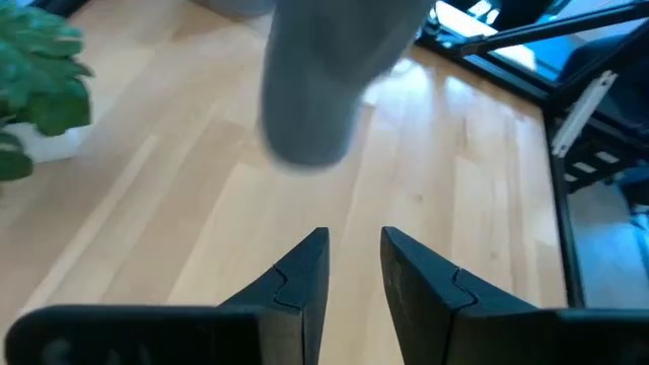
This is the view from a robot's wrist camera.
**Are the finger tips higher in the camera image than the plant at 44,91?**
No.

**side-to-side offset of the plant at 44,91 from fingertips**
20.2 centimetres to the left.

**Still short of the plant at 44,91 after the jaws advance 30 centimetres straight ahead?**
No.

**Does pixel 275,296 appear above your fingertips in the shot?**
No.

